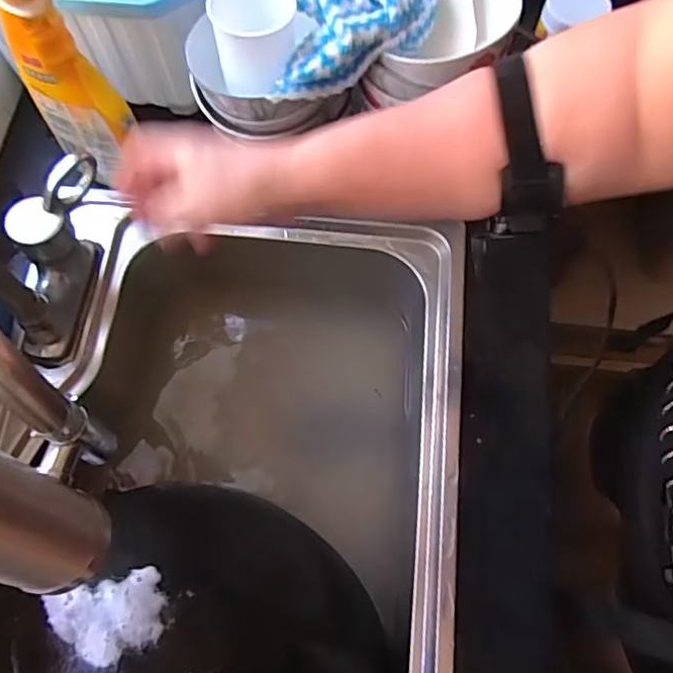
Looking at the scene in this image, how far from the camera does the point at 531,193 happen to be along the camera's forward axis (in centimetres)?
35.5

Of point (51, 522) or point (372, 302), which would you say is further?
point (372, 302)

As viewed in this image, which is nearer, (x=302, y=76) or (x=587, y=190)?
(x=587, y=190)

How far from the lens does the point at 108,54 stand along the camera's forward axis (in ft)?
1.97

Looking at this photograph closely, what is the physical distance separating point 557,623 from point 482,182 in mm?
389

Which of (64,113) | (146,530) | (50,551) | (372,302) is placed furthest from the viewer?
(372,302)

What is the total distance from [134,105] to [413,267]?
0.35m

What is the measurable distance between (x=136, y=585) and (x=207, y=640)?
0.205 feet

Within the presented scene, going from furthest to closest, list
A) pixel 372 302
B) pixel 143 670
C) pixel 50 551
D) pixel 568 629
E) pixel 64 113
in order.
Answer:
pixel 372 302 > pixel 64 113 > pixel 568 629 > pixel 143 670 > pixel 50 551

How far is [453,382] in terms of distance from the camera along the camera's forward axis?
0.54 m

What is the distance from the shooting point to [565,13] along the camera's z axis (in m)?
0.66

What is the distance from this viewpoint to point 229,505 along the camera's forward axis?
540 mm

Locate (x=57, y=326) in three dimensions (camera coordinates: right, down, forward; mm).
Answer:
(-258, -7, 540)

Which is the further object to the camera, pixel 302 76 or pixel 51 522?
pixel 302 76

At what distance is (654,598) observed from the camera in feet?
1.23

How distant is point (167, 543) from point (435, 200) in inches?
12.61

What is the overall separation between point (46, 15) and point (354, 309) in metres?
0.41

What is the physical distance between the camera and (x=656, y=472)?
350 millimetres

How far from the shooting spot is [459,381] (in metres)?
0.54

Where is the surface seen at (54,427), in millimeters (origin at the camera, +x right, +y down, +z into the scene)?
(-151, 50, 309)

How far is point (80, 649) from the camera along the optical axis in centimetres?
35.9

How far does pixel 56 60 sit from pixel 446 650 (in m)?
0.57

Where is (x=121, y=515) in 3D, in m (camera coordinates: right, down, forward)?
(-0.171, 0.144, 0.453)
